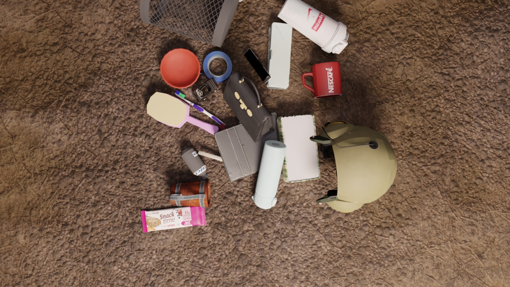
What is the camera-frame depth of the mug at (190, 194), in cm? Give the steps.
Edges: (169, 196), (211, 196)
Physical span across the view ≈ 12.6 cm
Span in the image = 211 − 169 = 42 px
Focal length ≈ 370 px
Depth = focal length × physical span / span in the image = 370 × 12.6 / 42 = 111.0 cm
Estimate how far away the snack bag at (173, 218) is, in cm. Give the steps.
Edges: (142, 222), (205, 215)
Physical span across the view ≈ 19.8 cm
Span in the image = √((205 − 142)² + (222 − 215)²) = 63 px
Depth = focal length × physical span / span in the image = 370 × 19.8 / 63 = 116.3 cm
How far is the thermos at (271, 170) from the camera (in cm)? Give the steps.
Edges: (277, 140), (262, 208)
Physical span across the view ≈ 20.9 cm
Span in the image = √((277 − 262)² + (208 − 140)²) = 70 px
Depth = focal length × physical span / span in the image = 370 × 20.9 / 70 = 110.5 cm
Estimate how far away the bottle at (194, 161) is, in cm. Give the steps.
Edges: (185, 148), (206, 179)
Physical span across the view ≈ 11.4 cm
Span in the image = √((206 − 185)² + (179 − 148)²) = 37 px
Depth = focal length × physical span / span in the image = 370 × 11.4 / 37 = 114.0 cm
